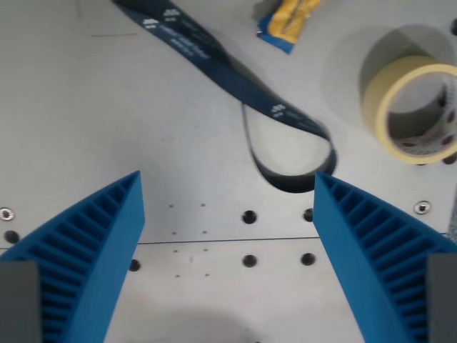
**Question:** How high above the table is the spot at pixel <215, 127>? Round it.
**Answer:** It's 0 inches up.

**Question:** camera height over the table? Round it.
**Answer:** It's 17 inches up.

